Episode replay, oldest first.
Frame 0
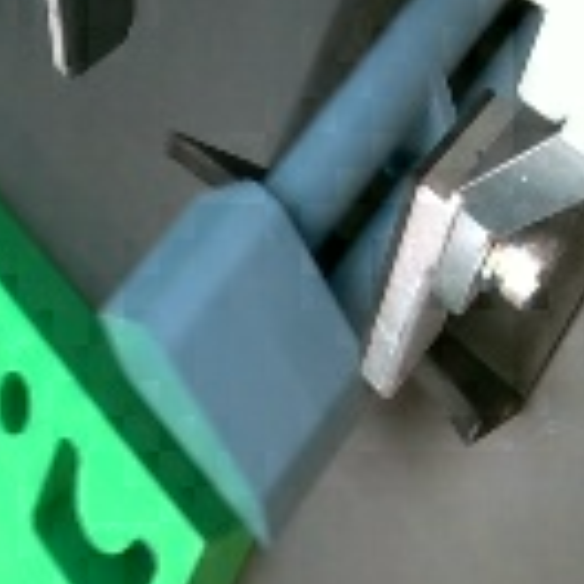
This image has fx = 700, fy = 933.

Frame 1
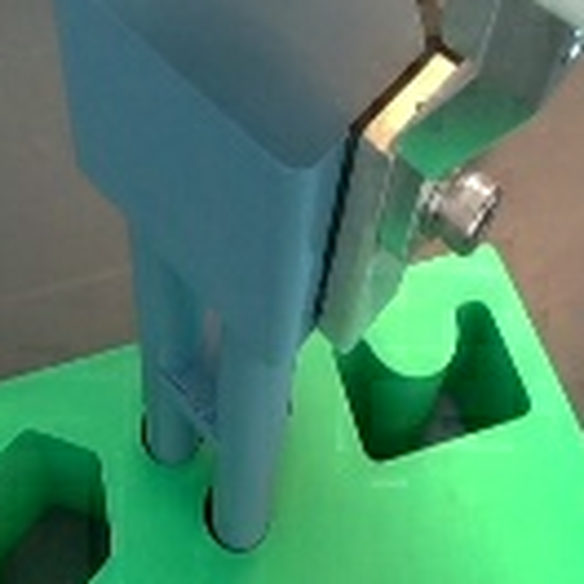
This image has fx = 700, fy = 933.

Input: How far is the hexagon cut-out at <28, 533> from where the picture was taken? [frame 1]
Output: Looking through the camera, the hexagon cut-out at <28, 533> is about 261 mm away.
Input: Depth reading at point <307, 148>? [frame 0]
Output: The estimated depth of point <307, 148> from the camera is 185 mm.
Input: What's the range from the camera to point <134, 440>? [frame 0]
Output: Seen from the camera, point <134, 440> lies at a depth of 275 mm.
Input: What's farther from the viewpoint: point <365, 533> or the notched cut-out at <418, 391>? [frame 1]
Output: Out of point <365, 533> and the notched cut-out at <418, 391>, the one further from the camera is the notched cut-out at <418, 391>.
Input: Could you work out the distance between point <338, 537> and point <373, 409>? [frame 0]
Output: The Euclidean distance from point <338, 537> to point <373, 409> measures 42 mm.
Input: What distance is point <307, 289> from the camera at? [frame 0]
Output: Point <307, 289> is at a depth of 175 mm.
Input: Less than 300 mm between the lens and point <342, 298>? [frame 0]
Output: Yes
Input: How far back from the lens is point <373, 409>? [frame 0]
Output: Along the camera's viewing axis, point <373, 409> is 278 mm out.
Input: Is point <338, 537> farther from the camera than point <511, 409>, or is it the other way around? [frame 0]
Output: Checking point <338, 537> against point <511, 409>, the farther from the camera turns out to be point <338, 537>.
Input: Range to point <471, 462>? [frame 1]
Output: In camera coordinates, point <471, 462> has a depth of 244 mm.
